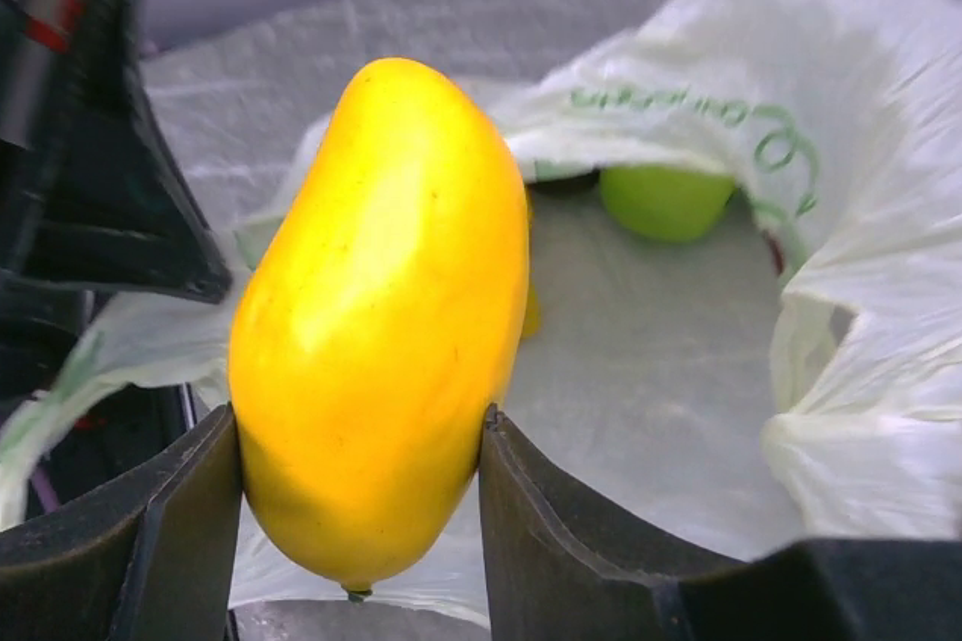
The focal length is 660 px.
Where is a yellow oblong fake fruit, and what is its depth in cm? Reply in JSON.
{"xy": [379, 315], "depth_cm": 12.5}
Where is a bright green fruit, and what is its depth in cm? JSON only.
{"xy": [662, 202], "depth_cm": 35.0}
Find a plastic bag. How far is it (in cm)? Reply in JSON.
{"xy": [887, 285], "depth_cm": 18.5}
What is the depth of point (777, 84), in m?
0.219
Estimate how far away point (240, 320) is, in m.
0.138
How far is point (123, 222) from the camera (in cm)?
22.5
